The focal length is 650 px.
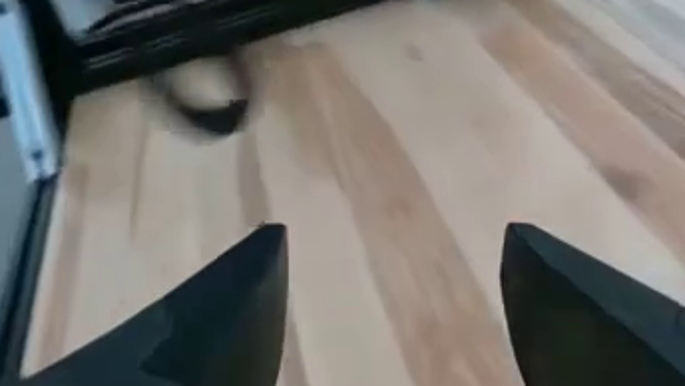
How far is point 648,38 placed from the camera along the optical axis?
442 millimetres

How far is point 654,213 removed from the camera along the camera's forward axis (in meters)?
0.328

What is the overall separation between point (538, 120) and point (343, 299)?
0.173 metres

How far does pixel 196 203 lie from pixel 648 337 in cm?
36.8

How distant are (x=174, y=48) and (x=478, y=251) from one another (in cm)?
34.9

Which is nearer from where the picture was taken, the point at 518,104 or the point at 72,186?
the point at 518,104

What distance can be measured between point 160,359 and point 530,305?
53 millimetres

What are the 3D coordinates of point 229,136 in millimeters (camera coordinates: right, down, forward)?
(-81, -41, 464)

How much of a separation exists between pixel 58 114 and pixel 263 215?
0.240m

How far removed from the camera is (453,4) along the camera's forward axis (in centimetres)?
54.2

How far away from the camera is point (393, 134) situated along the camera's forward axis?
424 mm

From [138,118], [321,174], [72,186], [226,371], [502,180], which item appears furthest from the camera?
[138,118]

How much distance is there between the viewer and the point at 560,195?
0.351m

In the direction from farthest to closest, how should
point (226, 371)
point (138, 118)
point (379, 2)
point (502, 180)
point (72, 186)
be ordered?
point (379, 2) → point (138, 118) → point (72, 186) → point (502, 180) → point (226, 371)

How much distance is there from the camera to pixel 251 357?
0.080m

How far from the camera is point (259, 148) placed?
44.5cm

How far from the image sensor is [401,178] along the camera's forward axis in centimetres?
39.0

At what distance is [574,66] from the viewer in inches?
17.19

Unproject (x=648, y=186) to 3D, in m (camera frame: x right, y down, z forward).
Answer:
(0.161, -0.004, 0.343)

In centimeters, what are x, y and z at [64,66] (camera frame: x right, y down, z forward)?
(-23.6, -10.8, 54.0)

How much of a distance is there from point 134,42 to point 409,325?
396 millimetres

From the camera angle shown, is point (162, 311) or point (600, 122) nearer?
point (162, 311)
